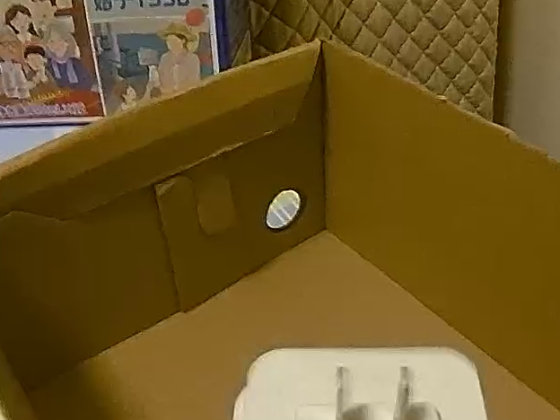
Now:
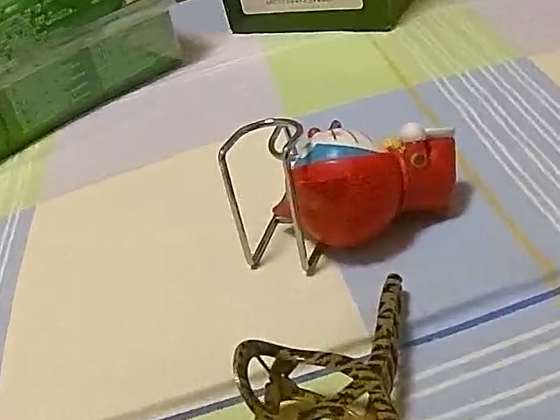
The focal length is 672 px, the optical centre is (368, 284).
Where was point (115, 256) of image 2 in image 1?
out of view
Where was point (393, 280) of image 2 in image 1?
out of view
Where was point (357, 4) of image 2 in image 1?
out of view
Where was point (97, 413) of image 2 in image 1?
out of view
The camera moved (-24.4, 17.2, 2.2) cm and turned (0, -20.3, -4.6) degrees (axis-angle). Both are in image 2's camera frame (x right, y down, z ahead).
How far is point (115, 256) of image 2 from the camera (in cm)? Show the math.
Same point in image 1: out of view, so can't triangulate
Depth ~ 28.8 cm
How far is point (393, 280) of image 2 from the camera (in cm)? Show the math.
Same point in image 1: out of view, so can't triangulate
Depth ~ 23.7 cm
